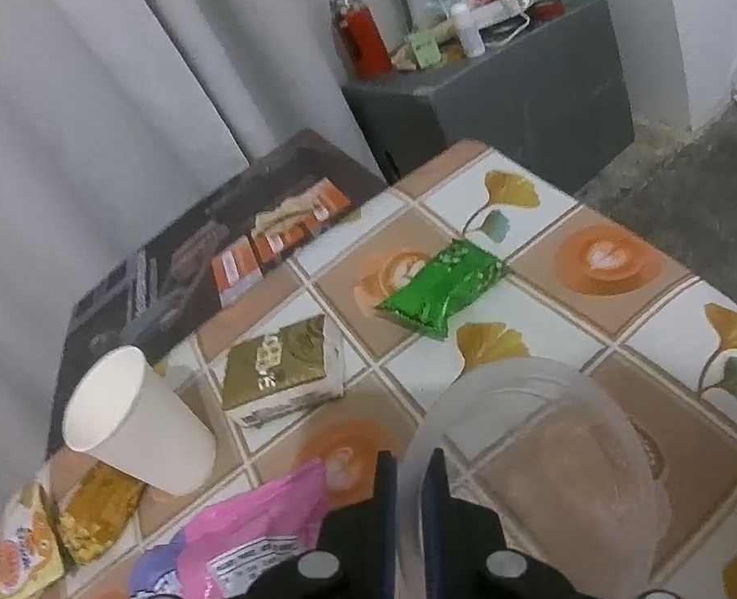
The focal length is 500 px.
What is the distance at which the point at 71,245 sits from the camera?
885 mm

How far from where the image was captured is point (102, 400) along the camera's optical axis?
28.1 centimetres

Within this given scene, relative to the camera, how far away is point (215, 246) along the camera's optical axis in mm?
671

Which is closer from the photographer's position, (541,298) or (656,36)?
(541,298)

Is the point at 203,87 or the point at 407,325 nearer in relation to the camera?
the point at 407,325

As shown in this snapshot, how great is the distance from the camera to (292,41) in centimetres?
86.5

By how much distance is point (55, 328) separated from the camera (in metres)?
0.925

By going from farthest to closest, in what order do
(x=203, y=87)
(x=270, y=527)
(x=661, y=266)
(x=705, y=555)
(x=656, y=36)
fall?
(x=656, y=36), (x=203, y=87), (x=661, y=266), (x=270, y=527), (x=705, y=555)

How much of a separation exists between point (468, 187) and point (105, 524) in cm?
36.6

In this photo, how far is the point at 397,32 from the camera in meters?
1.079

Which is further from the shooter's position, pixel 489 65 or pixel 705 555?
pixel 489 65

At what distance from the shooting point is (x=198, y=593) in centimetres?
18.4

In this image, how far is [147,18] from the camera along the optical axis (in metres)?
0.699

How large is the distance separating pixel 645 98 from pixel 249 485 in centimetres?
132.1

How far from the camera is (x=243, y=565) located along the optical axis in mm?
189

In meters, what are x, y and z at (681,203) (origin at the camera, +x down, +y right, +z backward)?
(-0.224, 0.663, -0.914)

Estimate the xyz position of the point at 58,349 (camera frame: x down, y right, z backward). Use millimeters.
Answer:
(91, -682, -946)

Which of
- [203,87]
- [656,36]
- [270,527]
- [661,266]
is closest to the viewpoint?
[270,527]

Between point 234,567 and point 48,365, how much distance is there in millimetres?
997

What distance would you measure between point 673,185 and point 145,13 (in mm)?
1113

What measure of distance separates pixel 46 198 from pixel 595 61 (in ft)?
3.825

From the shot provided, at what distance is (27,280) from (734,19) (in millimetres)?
1850

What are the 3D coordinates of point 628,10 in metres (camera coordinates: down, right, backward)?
(-0.720, 0.605, -0.950)
